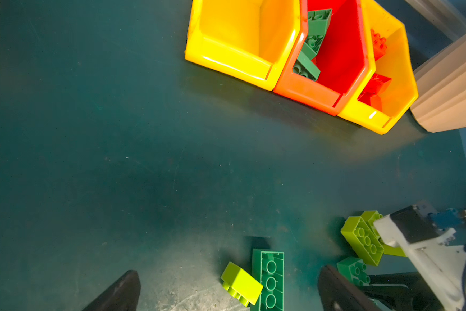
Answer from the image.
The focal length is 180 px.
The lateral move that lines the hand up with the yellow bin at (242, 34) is 23 millimetres right.
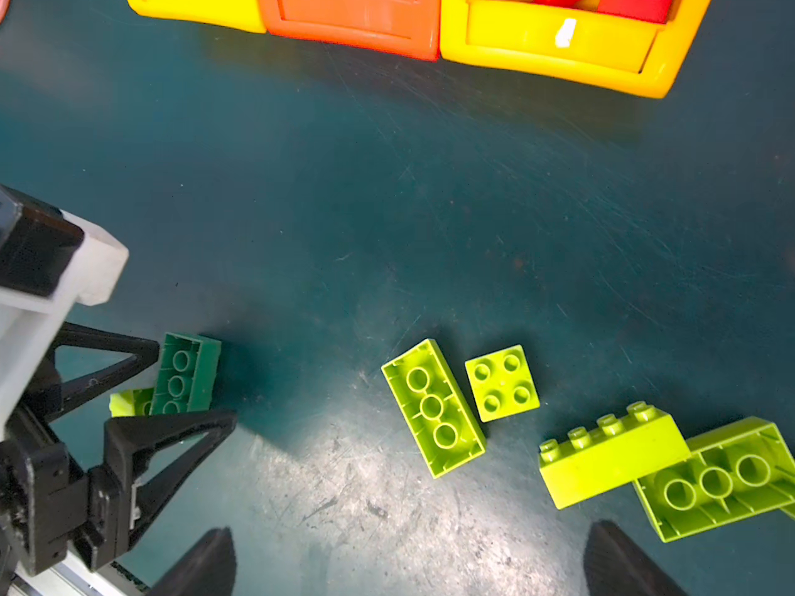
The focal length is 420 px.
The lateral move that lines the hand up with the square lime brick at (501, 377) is 54 millimetres right.
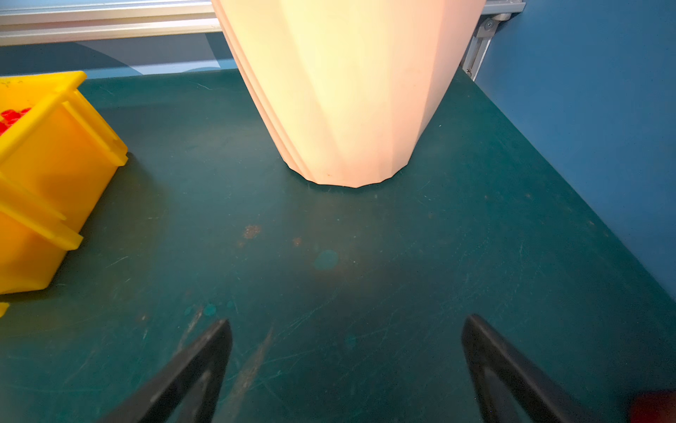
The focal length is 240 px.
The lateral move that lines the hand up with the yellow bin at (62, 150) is 228 millimetres left.
